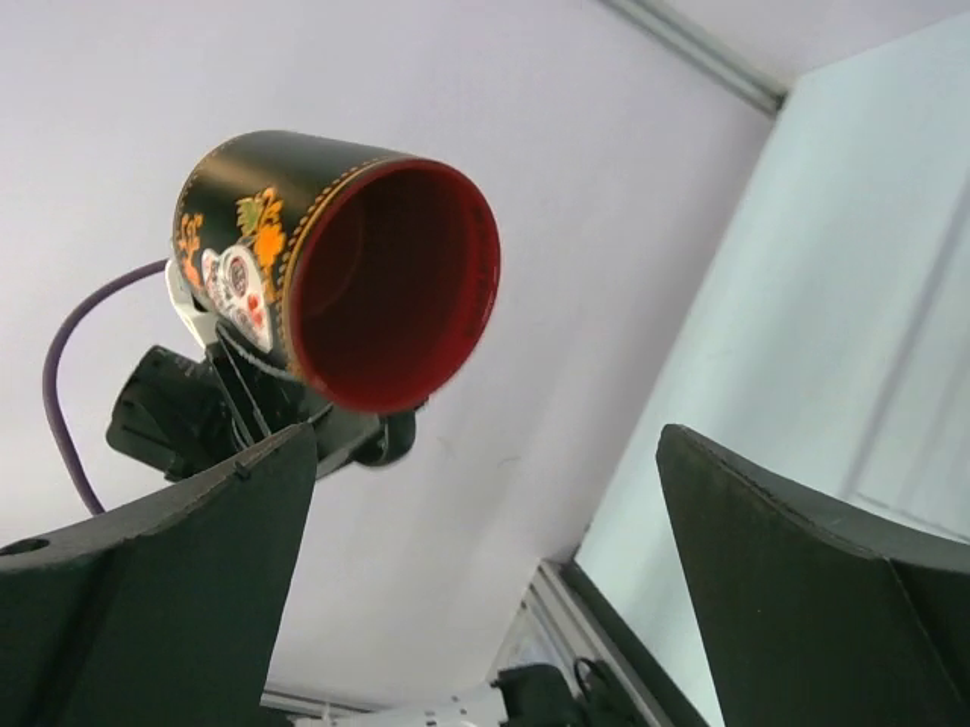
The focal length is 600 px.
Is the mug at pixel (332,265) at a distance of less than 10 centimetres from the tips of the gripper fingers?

Nope

